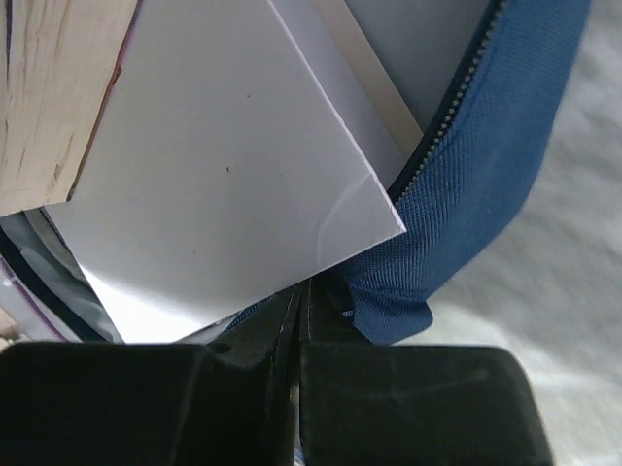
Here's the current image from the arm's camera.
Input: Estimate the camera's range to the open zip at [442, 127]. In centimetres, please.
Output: 11.0 centimeters
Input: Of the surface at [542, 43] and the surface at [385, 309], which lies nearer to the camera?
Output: the surface at [542, 43]
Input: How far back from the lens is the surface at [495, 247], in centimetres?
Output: 15.0 centimeters
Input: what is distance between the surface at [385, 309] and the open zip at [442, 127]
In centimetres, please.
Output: 6.8 centimeters
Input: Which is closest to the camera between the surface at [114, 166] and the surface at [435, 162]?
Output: the surface at [435, 162]
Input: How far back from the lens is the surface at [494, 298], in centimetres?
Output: 15.8 centimeters
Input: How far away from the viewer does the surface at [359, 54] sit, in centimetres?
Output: 14.7 centimeters
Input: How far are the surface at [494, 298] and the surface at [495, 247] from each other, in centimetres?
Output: 2.3 centimeters
